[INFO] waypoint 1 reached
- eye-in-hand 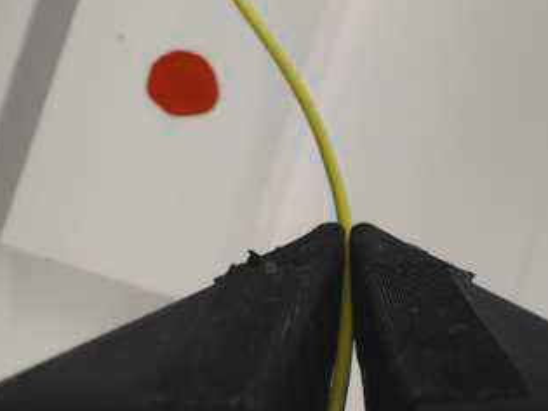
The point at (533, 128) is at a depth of 0.283m.
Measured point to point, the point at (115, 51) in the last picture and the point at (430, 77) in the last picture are 0.080m apart.
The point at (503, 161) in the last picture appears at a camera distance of 0.282m.
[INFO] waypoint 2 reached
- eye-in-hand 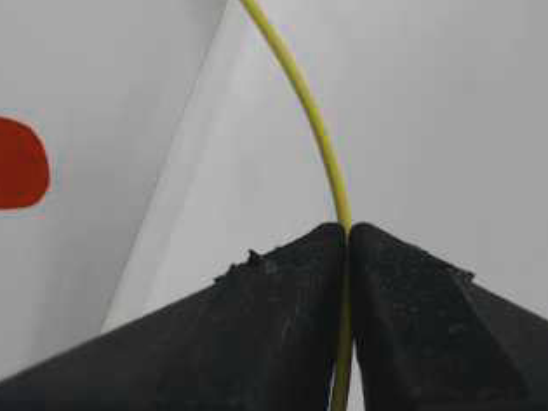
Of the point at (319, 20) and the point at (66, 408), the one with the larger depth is the point at (319, 20).
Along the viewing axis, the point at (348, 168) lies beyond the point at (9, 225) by 0.030m.
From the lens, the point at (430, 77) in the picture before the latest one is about 0.281m away.
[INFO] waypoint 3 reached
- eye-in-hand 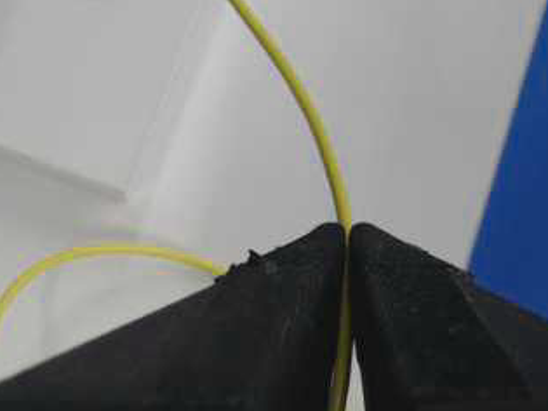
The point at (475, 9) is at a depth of 0.295m.
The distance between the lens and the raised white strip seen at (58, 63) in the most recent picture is 0.254m.
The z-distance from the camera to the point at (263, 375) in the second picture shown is 0.086m.
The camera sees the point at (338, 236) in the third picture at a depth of 0.156m.
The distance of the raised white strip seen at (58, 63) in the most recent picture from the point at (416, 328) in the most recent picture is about 0.170m.
